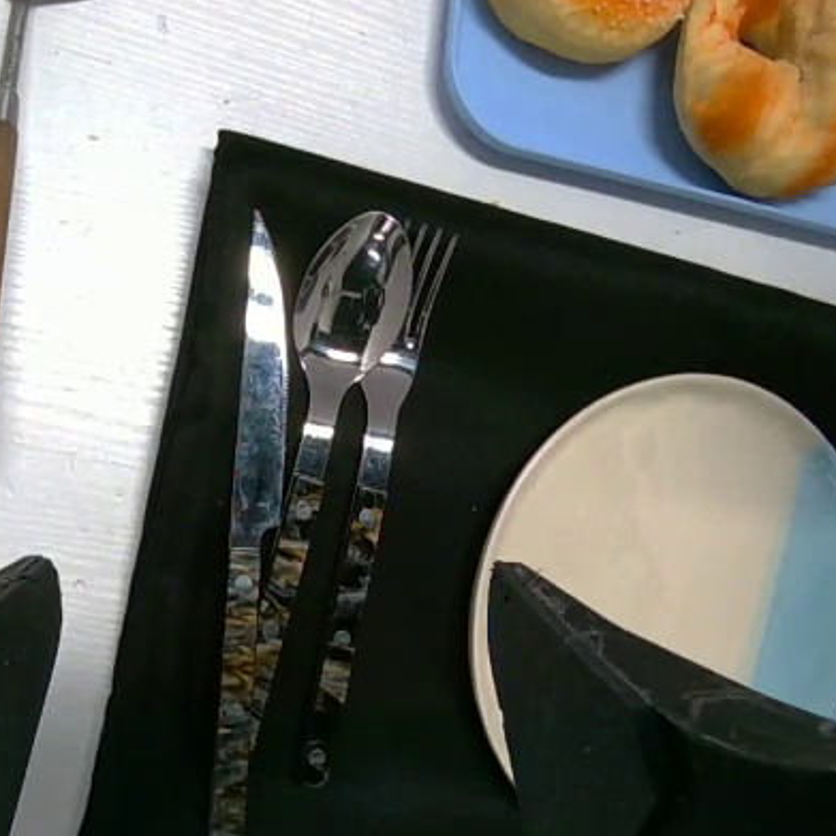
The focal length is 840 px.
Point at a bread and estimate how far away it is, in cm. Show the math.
Location: (584, 11)
Edge pixels: (497, 13), (680, 13)
Apparent size = 680 - 497 = 183 px
Actual size ≈ 7.6 cm
Depth = focal length × actual size / apparent size = 840 × 7.6 / 183 = 34.9 cm
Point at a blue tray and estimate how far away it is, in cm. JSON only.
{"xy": [542, 107], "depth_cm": 35.3}
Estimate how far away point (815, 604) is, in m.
0.376
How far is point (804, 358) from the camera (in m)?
0.378
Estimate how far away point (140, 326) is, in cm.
30.9
